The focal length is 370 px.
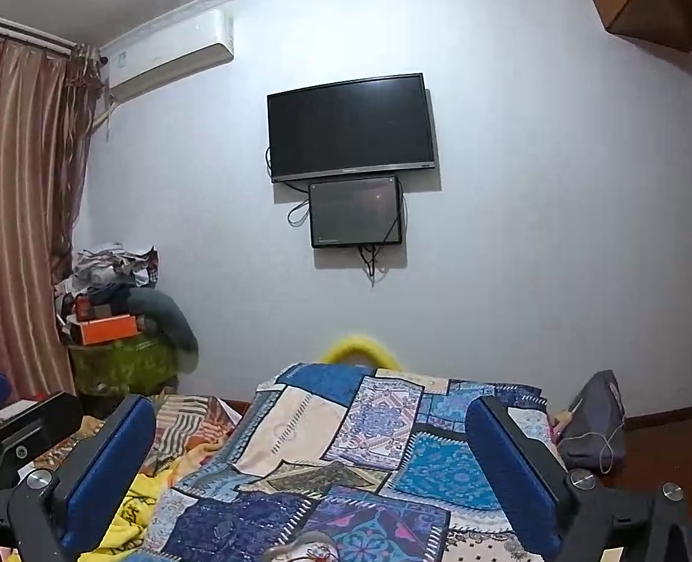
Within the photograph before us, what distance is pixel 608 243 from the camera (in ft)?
4.606

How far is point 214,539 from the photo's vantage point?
1.368ft

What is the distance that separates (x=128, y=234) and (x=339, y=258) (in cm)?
128.6

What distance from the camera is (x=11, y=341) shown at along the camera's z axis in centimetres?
130.0

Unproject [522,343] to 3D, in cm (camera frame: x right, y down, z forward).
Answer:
(80.4, 27.2, 154.4)

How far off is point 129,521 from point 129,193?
6.360 ft

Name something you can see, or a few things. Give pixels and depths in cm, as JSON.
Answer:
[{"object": "grey bag", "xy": [595, 422], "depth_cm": 124.4}]

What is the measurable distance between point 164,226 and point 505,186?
173.8cm

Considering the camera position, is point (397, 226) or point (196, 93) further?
point (196, 93)

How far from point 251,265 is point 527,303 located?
1.306 m

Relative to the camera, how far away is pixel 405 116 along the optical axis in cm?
149.2

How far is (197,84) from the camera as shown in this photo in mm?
1757

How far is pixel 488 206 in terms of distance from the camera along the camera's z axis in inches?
59.96

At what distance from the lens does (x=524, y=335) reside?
1.540 metres

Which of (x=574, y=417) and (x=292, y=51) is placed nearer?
(x=574, y=417)

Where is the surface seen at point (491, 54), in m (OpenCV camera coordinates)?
(0.709, -1.057, 1.430)

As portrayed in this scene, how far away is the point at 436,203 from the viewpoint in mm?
1572

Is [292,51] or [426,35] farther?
[292,51]
